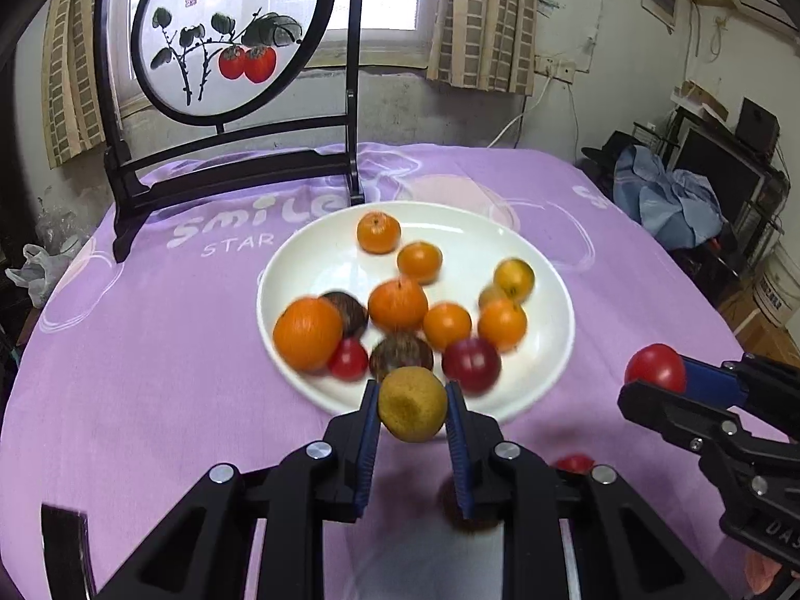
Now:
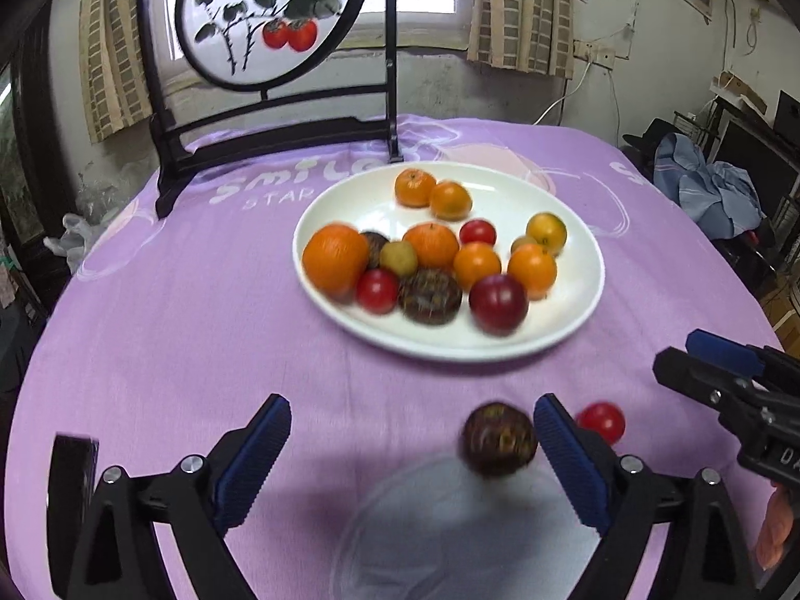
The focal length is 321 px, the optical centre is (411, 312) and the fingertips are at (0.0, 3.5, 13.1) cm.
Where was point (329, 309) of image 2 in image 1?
[303, 387]
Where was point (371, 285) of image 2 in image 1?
[342, 355]
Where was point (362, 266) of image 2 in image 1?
[334, 342]
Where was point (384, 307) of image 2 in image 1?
[355, 375]
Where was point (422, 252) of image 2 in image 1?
[391, 313]
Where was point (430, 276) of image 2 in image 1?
[401, 345]
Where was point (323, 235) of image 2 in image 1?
[294, 311]
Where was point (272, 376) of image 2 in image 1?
[250, 445]
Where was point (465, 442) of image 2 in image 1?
[446, 504]
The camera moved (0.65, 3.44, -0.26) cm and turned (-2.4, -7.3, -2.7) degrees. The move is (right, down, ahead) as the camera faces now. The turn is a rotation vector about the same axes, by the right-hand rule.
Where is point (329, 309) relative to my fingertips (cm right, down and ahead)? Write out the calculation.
Match in image 1: (303, 387)
Lens distortion: small
Corrected for the turn = (303, 387) rotated by (2.4, 7.3, 2.7) degrees = (345, 367)
Parallax in y = 367 - 309 = 58 px
Pixels from centre = 367 - 312 = 55 px
Depth = (focal length × move down - pixels from centre × move ahead) / parallax = (321 × 3.44 - 55 × (-0.26)) / 58 = (1104.24 - (-14.3)) / 58 = 1118.54 / 58 = 19.3 cm
Right of the camera = (x - centre x) × depth / focal length = (329 - 411) × 19.3 / 321 = -4.9 cm
Down from the camera = (y - centre y) × depth / focal length = (309 - 312) × 19.3 / 321 = -0.2 cm
From the fingertips = (right, down, depth) - fingertips = (-4.9, -0.2, 19.3) - (0.0, 3.5, 13.1) = (-4.9, -3.7, 6.2) cm
Would the fingertips close on that exact spot? no
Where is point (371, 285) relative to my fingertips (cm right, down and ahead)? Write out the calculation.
Match in image 1: (342, 355)
Lens distortion: small
Corrected for the turn = (342, 355) rotated by (2.4, 7.3, 2.7) degrees = (382, 338)
Parallax in y = 338 - 285 = 53 px
Pixels from centre = 338 - 312 = 26 px
Depth = (focal length × move down - pixels from centre × move ahead) / parallax = (321 × 3.44 - 26 × (-0.26)) / 53 = (1104.24 - (-6.76)) / 53 = 1111 / 53 = 21.0 cm
Right of the camera = (x - centre x) × depth / focal length = (371 - 411) × 21.0 / 321 = -2.6 cm
Down from the camera = (y - centre y) × depth / focal length = (285 - 312) × 21.0 / 321 = -1.8 cm
From the fingertips = (right, down, depth) - fingertips = (-2.6, -1.8, 21.0) - (0.0, 3.5, 13.1) = (-2.6, -5.3, 7.9) cm
Would the fingertips close on that exact spot? no
